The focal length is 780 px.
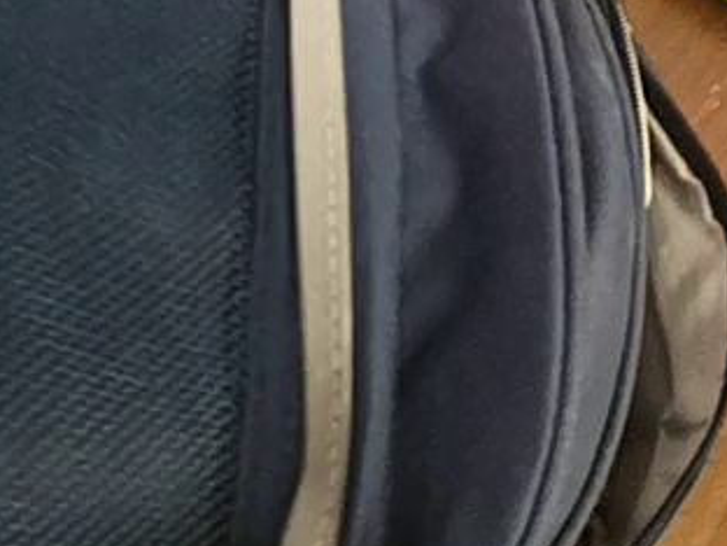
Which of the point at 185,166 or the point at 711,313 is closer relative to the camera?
the point at 185,166

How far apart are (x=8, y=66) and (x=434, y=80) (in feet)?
0.258

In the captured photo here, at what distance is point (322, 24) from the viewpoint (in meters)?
0.138

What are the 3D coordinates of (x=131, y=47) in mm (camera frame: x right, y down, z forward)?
(-39, -38, 126)

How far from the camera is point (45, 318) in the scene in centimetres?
10.4

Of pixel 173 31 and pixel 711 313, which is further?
pixel 711 313

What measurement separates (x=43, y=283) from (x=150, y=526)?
3.8 centimetres

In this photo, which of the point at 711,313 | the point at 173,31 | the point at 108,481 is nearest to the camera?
the point at 108,481

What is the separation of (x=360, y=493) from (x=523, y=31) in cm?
9.0

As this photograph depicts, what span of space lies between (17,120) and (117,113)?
0.054ft

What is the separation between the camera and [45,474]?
9.9 cm

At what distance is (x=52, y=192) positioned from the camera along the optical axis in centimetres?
11.1

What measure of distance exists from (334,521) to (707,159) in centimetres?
16.4

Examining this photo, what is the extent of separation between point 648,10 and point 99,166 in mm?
357

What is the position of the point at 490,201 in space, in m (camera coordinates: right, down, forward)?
(0.022, -0.012, 0.136)

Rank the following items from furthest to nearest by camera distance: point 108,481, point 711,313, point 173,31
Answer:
point 711,313 > point 173,31 > point 108,481

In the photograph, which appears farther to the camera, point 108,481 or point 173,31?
point 173,31

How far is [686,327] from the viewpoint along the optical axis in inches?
8.23

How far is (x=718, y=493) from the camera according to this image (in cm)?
29.1

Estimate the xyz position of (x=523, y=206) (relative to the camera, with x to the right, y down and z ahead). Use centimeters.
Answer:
(2.7, -1.1, 13.3)

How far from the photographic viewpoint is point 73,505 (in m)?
0.100

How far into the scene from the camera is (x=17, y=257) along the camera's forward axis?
10.6cm

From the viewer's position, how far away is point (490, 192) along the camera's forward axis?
13.6 centimetres
